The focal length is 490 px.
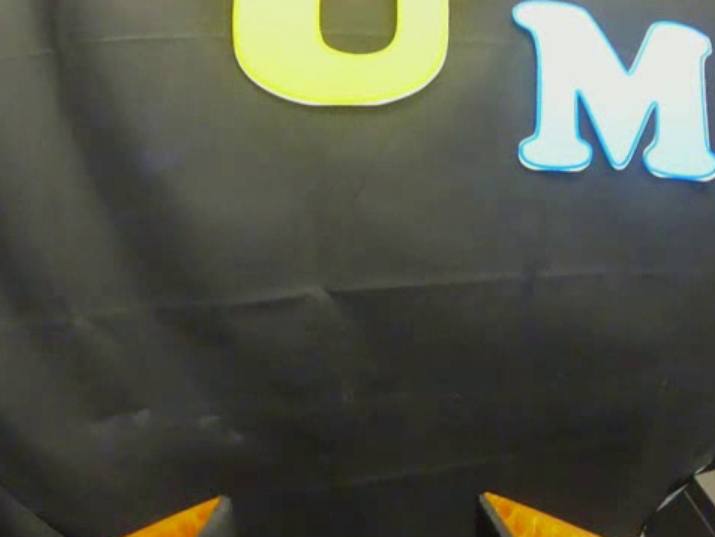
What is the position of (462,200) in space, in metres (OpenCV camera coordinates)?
(0.142, -0.108, 0.651)

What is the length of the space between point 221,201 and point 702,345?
88.7 cm

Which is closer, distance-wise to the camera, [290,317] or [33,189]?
[33,189]

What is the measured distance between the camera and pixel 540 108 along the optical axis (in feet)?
2.058

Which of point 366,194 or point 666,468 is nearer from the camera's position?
point 366,194

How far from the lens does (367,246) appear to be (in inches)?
25.32

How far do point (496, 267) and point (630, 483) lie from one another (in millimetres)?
676

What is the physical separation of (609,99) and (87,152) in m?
0.712

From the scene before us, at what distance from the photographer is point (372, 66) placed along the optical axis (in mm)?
588

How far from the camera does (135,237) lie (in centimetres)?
55.1

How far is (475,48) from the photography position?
59.5 centimetres

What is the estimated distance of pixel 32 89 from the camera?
0.444 metres

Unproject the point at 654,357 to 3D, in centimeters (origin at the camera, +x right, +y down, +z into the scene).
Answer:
(53.4, 17.4, 75.3)

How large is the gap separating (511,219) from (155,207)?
47.3 cm

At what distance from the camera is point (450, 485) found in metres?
0.755

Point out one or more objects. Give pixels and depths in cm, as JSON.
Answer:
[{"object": "black cloth wall", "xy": [324, 344], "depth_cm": 65.7}]

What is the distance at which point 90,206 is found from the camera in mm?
519

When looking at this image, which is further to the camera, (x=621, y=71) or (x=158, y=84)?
(x=621, y=71)
